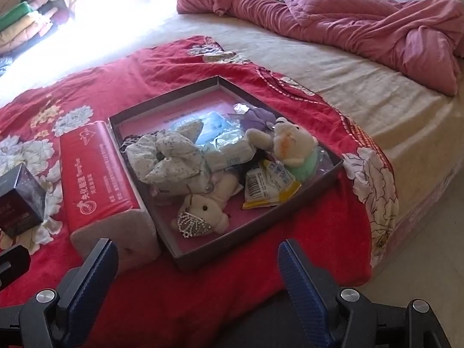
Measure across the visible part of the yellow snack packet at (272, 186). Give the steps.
Physical size ≈ 5.9 cm
Opposite edges: (245, 183), (298, 189)
Size in pixels = √((298 - 245)² + (189 - 183)²) = 53 px
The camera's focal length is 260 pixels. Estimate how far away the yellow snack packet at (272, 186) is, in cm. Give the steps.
Depth = focal length × physical size / size in pixels = 260 × 5.9 / 53 = 28.9 cm
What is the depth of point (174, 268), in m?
0.258
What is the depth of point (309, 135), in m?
0.266
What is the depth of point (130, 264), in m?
0.261
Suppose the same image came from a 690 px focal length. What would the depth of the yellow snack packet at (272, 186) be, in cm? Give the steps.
Depth = focal length × physical size / size in pixels = 690 × 5.9 / 53 = 76.8 cm
